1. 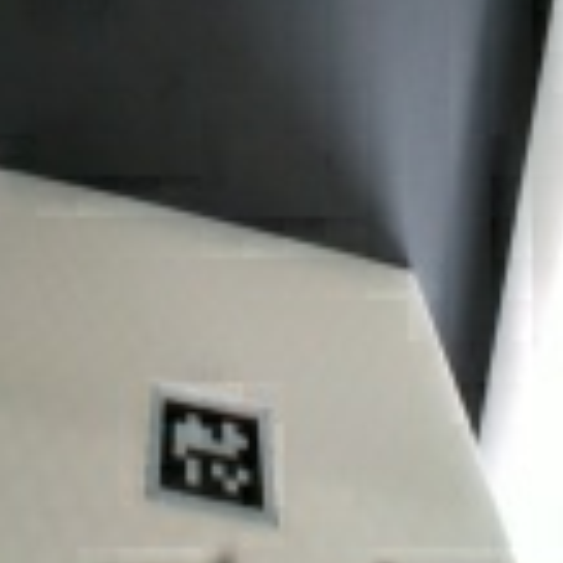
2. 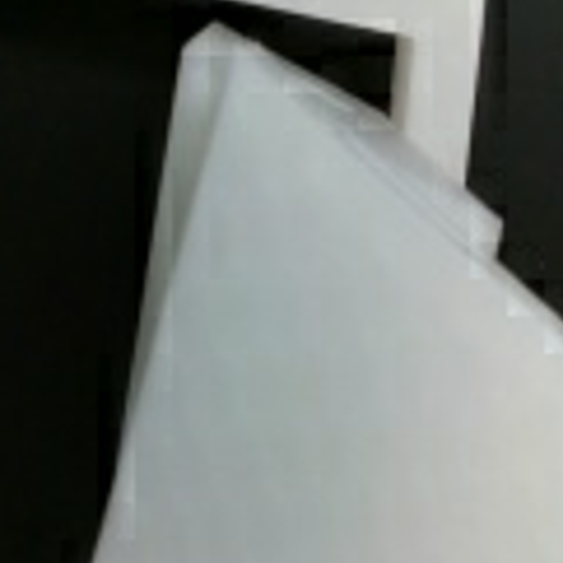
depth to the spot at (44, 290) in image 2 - 26.3 cm.
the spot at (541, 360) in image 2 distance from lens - 9.5 cm.
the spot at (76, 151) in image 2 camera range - 25.8 cm.
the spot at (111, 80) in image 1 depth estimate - 21.8 cm.
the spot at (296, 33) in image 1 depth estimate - 22.0 cm.
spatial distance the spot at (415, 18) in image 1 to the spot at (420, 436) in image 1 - 7.2 cm.
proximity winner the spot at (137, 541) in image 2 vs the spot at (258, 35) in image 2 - The spot at (137, 541) in image 2.
